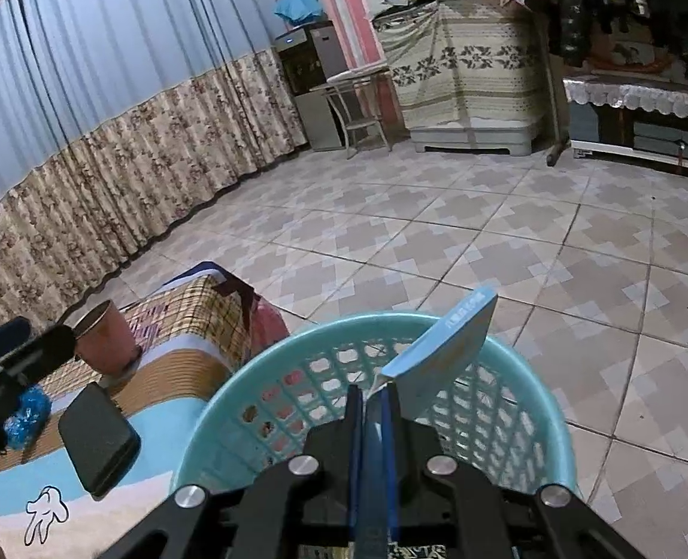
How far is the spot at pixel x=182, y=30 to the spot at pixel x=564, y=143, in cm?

Measured point to point, the spot at pixel x=182, y=30 and the spot at pixel x=564, y=143 are 268.1 centimeters apart.

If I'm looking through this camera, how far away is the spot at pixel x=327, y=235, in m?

In this image, the depth of the spot at pixel x=327, y=235 is roughly 1.578 meters.

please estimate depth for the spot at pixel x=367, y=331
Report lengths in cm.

Relative to the camera, the spot at pixel x=367, y=331 sits at a depth of 27.9 centimeters.

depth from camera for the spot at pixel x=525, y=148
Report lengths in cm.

From where the picture was taken, the spot at pixel x=525, y=148 is about 165.9 centimeters away.

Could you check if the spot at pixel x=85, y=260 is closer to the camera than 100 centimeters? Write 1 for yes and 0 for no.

0

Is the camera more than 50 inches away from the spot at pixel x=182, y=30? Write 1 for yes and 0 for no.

1

